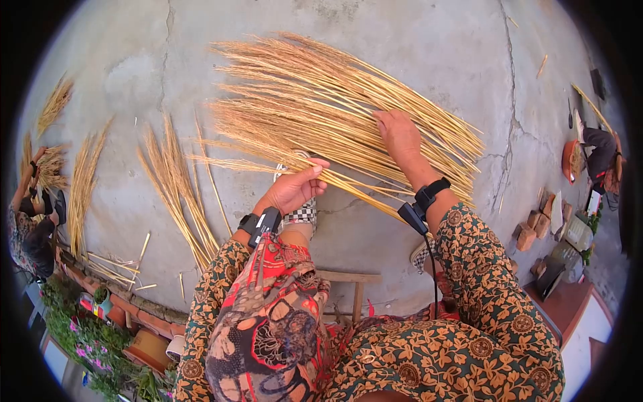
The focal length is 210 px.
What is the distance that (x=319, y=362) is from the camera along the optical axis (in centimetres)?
16.5

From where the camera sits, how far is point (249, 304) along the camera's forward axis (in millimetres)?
178

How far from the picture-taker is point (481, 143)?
46.3 centimetres

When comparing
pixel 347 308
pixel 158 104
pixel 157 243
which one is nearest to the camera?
pixel 158 104

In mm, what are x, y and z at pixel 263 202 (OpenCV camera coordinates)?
(-107, -13, 373)

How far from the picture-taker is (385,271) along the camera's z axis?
634 mm

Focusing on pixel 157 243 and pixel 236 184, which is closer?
pixel 236 184

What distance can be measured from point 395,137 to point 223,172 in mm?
397

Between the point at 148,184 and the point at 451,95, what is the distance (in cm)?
88.6

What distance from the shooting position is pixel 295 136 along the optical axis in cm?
42.1

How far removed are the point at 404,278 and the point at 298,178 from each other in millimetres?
538

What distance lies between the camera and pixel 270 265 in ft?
0.818

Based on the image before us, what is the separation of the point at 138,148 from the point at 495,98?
1077mm

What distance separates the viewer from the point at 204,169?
1.471 feet

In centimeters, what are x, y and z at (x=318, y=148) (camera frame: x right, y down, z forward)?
(-0.6, -13.2, 43.5)

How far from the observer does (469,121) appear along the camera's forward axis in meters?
0.441

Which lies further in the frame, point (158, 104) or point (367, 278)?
point (367, 278)

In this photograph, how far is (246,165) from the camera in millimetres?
363

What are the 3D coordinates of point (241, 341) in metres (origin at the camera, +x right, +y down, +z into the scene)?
(-0.067, 0.111, 0.137)

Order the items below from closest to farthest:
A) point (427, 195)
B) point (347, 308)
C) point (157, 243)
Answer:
point (427, 195), point (157, 243), point (347, 308)

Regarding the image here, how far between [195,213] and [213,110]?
0.279 metres

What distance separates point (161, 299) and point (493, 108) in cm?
148.8

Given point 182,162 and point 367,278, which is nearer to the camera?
point 182,162
